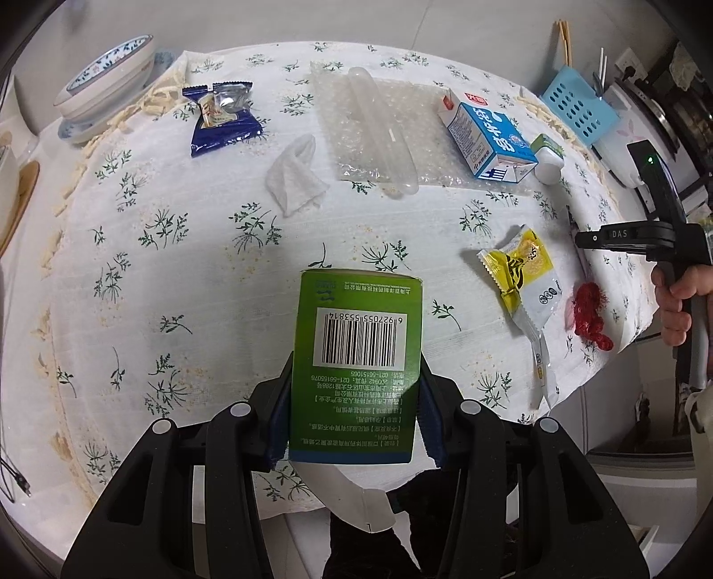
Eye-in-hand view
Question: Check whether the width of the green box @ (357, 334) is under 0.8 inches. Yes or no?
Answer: no

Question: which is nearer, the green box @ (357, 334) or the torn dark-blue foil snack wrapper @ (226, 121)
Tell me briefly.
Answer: The green box, I think.

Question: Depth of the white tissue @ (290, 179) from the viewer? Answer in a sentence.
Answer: The depth is 6.7 inches.

